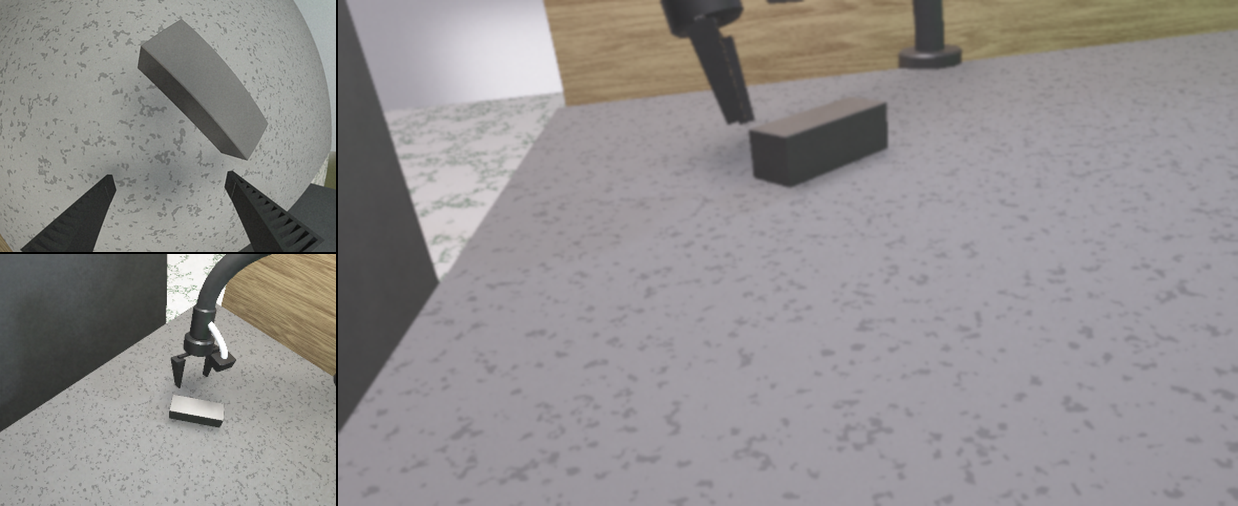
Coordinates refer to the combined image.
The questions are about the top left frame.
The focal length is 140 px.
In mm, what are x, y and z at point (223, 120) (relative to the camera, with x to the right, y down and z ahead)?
(43, -4, 103)

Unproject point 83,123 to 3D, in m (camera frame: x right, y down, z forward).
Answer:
(-0.079, -0.002, 0.116)

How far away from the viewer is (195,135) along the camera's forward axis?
0.473 feet

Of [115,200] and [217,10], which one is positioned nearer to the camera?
[115,200]

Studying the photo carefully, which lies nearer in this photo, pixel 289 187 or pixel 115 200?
pixel 115 200

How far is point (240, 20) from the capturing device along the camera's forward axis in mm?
166

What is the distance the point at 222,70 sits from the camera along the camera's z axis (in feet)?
0.34

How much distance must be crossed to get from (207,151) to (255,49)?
6.98 inches

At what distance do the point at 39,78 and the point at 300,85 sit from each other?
1.495 ft

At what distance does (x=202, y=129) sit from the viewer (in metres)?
0.14

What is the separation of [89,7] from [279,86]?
308 mm

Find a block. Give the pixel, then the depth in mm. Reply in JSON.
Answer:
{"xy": [203, 88], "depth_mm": 98}

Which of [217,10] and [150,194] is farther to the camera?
[217,10]

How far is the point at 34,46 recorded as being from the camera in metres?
0.10

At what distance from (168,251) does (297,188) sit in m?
0.33

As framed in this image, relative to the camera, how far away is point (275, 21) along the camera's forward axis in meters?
0.20

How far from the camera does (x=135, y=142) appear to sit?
0.13 metres

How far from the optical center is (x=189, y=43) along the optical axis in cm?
9.5
